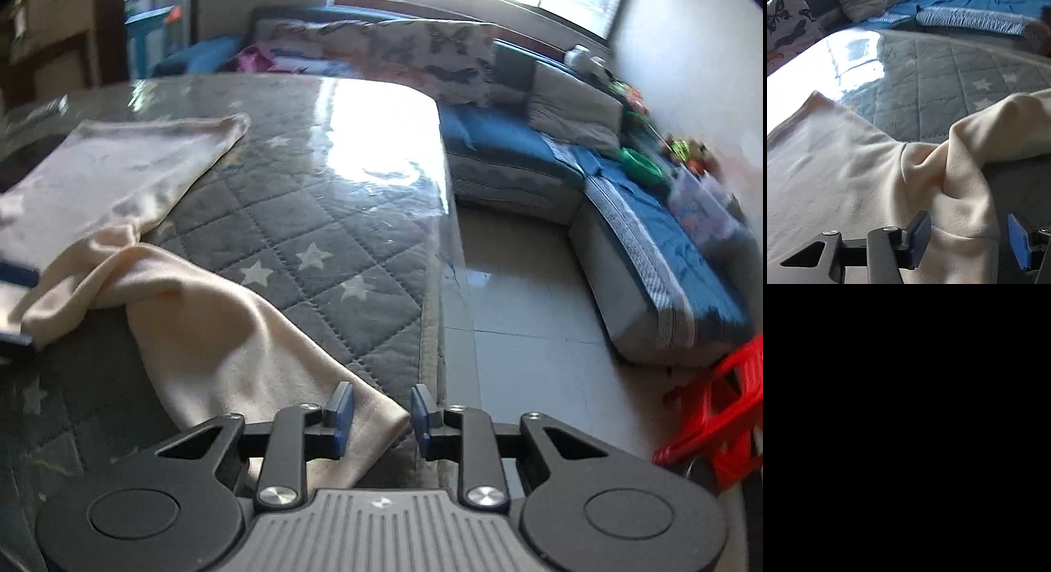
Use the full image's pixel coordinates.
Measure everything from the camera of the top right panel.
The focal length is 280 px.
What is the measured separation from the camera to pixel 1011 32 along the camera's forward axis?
1.257 m

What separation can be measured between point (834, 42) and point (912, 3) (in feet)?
4.774

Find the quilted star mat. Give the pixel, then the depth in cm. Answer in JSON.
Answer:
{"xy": [931, 82], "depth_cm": 33.5}

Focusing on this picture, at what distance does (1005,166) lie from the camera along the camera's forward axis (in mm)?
213

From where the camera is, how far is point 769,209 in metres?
0.238

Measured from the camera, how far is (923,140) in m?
0.261

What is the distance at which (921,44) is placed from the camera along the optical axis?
0.432 meters

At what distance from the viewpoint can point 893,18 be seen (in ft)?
5.516

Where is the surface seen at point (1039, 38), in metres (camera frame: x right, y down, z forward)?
(0.652, -0.549, 1.238)

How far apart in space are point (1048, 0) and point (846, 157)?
65.54 inches

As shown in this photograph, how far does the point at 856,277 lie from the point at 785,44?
5.915ft

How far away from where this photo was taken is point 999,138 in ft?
0.681

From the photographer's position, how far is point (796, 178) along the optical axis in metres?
0.259

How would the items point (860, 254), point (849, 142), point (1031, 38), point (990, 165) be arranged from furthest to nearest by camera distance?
point (1031, 38), point (849, 142), point (990, 165), point (860, 254)

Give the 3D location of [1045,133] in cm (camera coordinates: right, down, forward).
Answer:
(11.3, -0.8, 21.0)

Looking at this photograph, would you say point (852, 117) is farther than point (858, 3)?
No

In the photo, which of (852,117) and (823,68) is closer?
(852,117)

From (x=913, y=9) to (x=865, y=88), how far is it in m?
1.551
